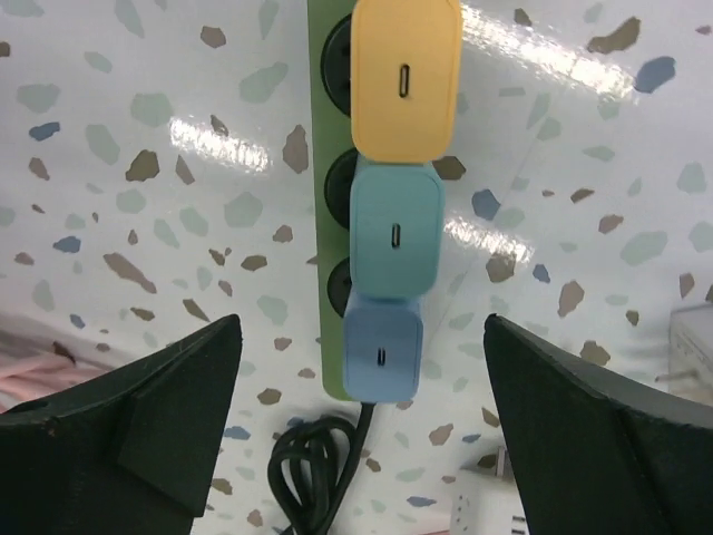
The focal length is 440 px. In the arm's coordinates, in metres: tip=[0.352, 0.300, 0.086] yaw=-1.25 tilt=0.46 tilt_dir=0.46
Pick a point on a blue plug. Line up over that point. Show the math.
Blue plug: at (382, 329)
Where the gripper would land: (361, 327)
Error right in the image ≈ 0.006 m
Error up in the image ≈ 0.000 m
Image right, in the arm's axes = (cos(yaw), sin(yaw)) = (cos(-1.25), sin(-1.25)) = (0.315, -0.949)
Image up, in the arm's axes = (-sin(yaw), cos(yaw)) = (0.949, 0.315)
Move = error right * image right + error up * image up = 0.006 * (0.315, -0.949) + 0.000 * (0.949, 0.315) = (0.002, -0.006) m
New position = tip + move = (0.352, 0.300) + (0.002, -0.006) = (0.354, 0.294) m
Length of the move = sqrt(0.002^2 + (-0.006)^2) = 0.006 m
Lined up before moving (within 0.02 m)? 0.006 < 0.02, so yes
